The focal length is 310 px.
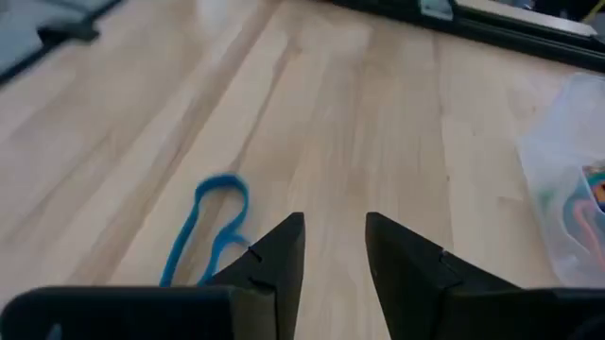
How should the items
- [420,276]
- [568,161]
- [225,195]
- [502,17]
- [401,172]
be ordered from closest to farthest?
[420,276], [225,195], [401,172], [568,161], [502,17]

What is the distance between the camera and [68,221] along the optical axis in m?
0.21

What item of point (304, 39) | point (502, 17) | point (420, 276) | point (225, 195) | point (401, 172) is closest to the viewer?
point (420, 276)

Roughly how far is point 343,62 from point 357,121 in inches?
4.14

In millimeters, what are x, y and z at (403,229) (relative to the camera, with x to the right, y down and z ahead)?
(29, 17, 89)

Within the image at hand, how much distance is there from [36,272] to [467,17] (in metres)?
0.60

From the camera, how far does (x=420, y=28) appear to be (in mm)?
469

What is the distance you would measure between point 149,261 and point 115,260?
0.069ft

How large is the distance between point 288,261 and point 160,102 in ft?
0.90

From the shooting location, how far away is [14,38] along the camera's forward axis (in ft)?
1.04

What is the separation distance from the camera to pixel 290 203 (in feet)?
0.80

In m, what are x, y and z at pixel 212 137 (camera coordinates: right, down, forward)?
(-0.082, -0.031, 0.274)

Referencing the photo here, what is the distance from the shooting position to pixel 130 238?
0.21 metres

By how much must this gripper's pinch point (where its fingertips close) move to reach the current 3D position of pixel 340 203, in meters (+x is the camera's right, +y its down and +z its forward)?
(0.020, 0.007, 0.141)

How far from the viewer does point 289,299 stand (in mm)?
73

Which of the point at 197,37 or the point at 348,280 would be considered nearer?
the point at 348,280

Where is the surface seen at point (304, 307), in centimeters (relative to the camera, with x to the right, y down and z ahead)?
(0.1, 8.7, 19.6)

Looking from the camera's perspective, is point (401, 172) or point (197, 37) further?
point (197, 37)

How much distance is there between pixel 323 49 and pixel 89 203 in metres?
0.31

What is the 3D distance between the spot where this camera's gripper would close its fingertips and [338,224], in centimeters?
13.1

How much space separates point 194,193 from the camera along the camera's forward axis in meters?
0.24

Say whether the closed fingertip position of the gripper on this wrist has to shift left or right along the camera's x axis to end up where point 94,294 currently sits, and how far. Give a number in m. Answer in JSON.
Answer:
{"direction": "left", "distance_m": 0.035}

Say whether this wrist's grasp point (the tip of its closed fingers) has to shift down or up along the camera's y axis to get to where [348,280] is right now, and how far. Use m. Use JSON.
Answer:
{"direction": "down", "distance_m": 0.057}

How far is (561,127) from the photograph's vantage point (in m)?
0.36

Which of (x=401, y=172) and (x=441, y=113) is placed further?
(x=441, y=113)

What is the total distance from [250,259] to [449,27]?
1.691 feet

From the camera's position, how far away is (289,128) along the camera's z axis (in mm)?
295
